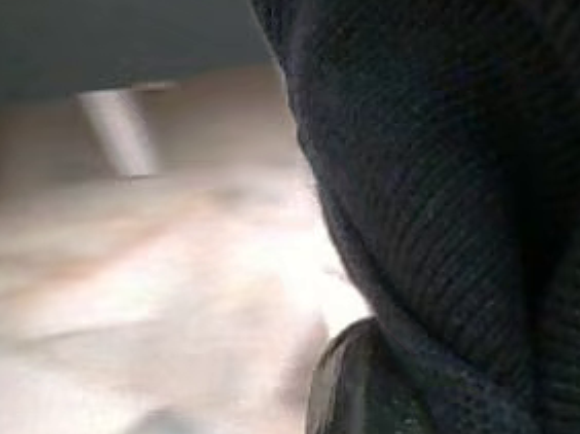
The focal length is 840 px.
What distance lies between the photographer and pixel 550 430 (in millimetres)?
61

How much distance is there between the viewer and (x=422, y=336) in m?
0.065

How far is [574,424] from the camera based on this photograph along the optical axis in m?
0.060

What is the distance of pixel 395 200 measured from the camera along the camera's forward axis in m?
0.068

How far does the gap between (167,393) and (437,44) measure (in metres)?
0.948

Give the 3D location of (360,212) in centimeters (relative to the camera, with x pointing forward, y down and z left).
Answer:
(7.1, 0.0, -0.6)

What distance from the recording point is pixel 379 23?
0.069 meters

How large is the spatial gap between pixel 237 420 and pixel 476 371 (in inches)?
35.31

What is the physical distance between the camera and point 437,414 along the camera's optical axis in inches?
2.43

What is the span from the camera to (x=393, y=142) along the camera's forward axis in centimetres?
6.8

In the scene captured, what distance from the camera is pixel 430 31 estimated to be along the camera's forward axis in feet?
0.218

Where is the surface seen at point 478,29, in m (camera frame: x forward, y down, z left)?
(0.064, -0.014, -0.014)

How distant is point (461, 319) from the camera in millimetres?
63

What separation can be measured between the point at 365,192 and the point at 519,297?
16 mm

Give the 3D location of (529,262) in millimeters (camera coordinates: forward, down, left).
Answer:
(66, 4, -20)
